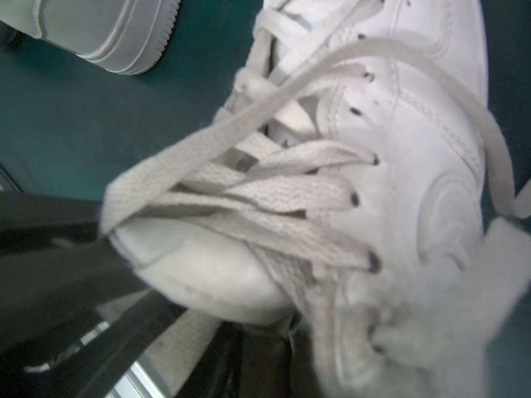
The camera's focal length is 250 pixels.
Lining up with the shoe @ x=105, y=12 — what's the left/right and up/down move for the gripper, in inches? Just the number. Positive means right and up. Answer: (-4.4, 4.3)
Depth reading at the shoe @ x=105, y=12, in inches? Just the number. Answer: 6.3
